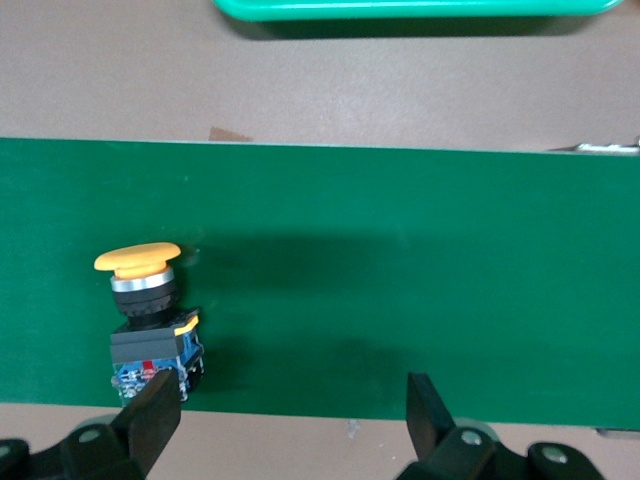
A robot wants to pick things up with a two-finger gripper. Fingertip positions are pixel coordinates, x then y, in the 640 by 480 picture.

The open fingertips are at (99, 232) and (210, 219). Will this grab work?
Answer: No

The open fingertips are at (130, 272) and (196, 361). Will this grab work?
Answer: No

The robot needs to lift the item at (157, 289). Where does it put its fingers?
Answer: [[110, 320], [216, 312]]

